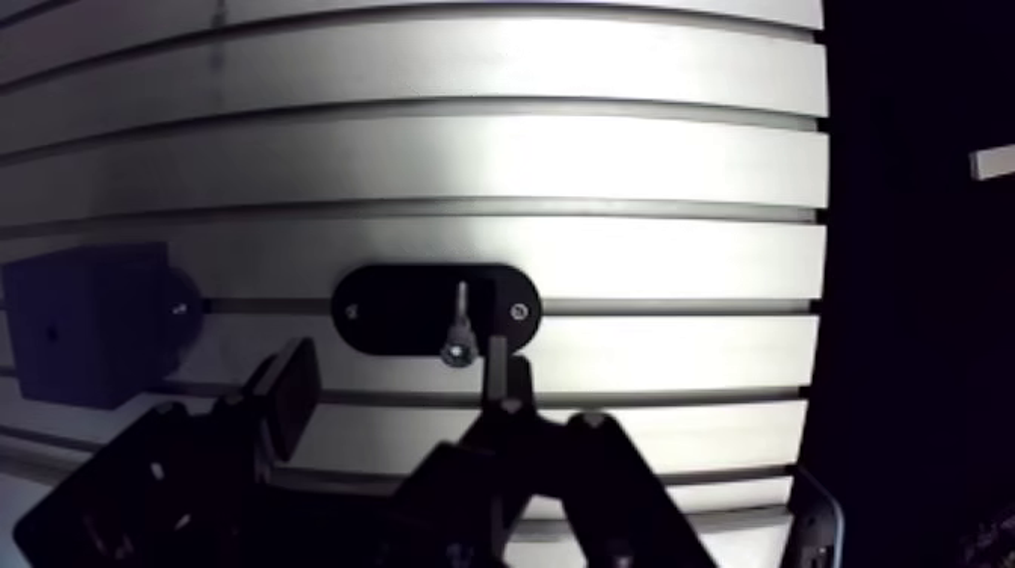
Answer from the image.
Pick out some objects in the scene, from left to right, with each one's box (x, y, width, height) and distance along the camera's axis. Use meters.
white rectangular object: [0, 115, 828, 112], 0.275 m
white rectangular object: [0, 218, 825, 83], 0.283 m
white rectangular object: [0, 378, 214, 68], 0.311 m
dark blue box: [2, 243, 199, 165], 0.223 m
white rectangular object: [172, 314, 645, 80], 0.293 m
black oval mounting plate: [331, 264, 211, 93], 0.279 m

